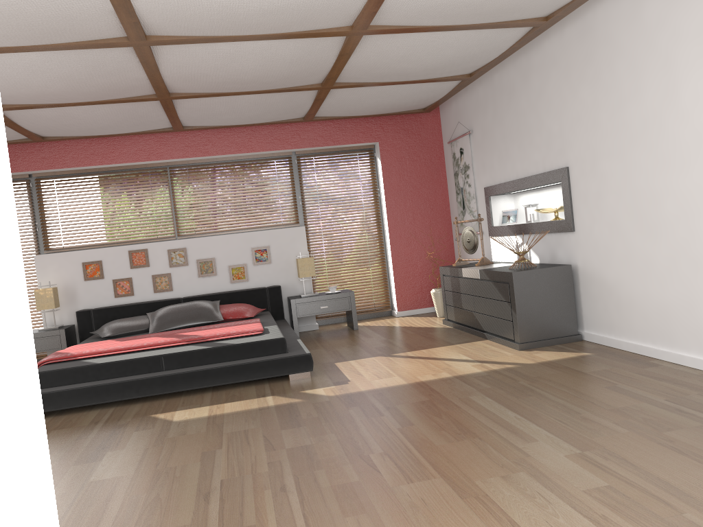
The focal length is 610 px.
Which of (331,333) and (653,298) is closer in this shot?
(653,298)

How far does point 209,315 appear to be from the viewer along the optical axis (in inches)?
237

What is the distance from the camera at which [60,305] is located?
6.50 metres

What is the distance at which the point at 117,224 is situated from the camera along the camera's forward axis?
6914mm

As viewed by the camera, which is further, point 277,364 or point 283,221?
point 283,221

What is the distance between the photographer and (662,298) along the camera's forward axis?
388 centimetres

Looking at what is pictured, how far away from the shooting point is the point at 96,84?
14.5 feet

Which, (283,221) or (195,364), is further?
(283,221)

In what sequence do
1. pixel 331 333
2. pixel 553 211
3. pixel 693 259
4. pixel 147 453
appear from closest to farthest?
pixel 147 453 < pixel 693 259 < pixel 553 211 < pixel 331 333

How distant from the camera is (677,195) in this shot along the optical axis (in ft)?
11.9

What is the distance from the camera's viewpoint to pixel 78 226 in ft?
22.2

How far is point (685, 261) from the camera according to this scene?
3.64m

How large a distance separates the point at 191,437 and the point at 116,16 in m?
2.38

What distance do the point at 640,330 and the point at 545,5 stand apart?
225 centimetres

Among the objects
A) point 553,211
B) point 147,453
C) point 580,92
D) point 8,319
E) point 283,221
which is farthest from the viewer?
point 283,221

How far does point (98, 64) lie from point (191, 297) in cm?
303

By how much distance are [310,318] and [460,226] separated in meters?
2.05

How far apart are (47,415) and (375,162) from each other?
4.59 metres

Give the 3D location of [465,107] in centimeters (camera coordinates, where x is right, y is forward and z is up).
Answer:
(124, 658, 169)

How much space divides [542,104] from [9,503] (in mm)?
5041

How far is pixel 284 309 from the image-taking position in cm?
695

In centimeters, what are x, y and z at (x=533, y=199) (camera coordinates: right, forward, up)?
(176, 588, 62)

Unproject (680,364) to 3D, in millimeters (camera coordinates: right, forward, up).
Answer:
(2037, 3767, -627)
